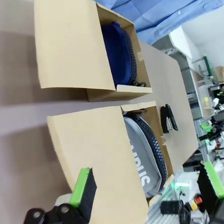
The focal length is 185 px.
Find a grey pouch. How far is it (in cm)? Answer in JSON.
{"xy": [136, 150], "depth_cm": 41.2}
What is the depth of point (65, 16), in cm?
27.9
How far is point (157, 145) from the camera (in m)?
0.421
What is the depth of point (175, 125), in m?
0.759
